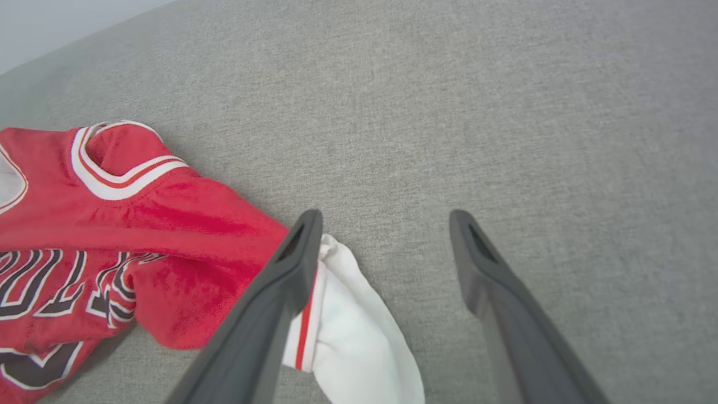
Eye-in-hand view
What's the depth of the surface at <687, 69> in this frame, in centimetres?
16.2 cm

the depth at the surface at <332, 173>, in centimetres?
19.6 cm

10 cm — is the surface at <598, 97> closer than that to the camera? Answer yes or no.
No

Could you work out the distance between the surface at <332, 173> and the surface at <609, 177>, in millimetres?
150 mm

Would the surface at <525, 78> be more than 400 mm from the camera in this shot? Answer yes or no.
No

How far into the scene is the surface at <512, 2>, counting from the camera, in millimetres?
217 mm

